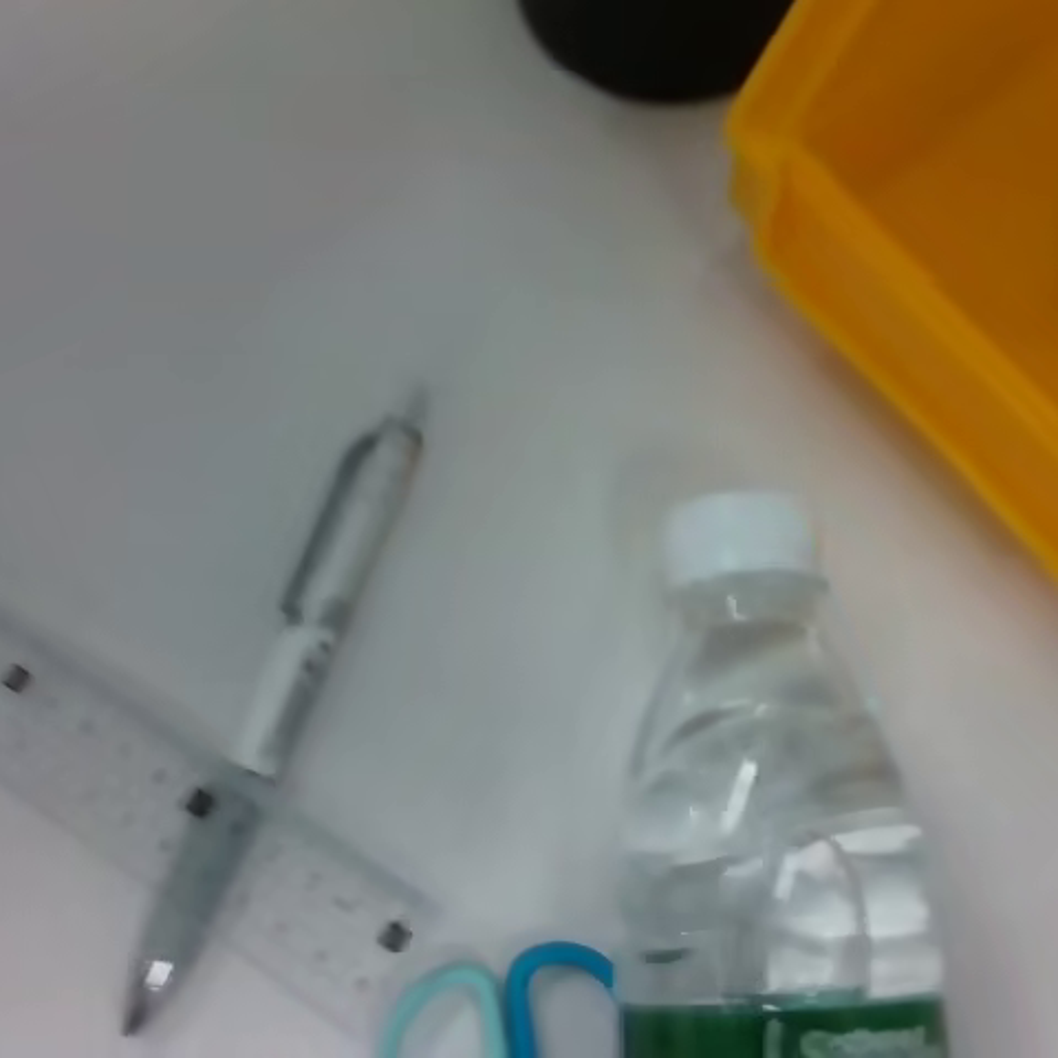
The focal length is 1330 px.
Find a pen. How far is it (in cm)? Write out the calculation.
Pixel: (371, 483)
Edge pixels: (249, 701), (303, 726)
Span in the image = sqrt((303 - 249)^2 + (726 - 701)^2) = 60 px
Actual span: about 1.3 cm
Distance from the camera = focal length * actual span / span in the image = 1330 * 1.3 / 60 = 28.8 cm
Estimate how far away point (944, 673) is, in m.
0.293
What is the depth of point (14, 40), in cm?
33.9
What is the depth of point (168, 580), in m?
0.297
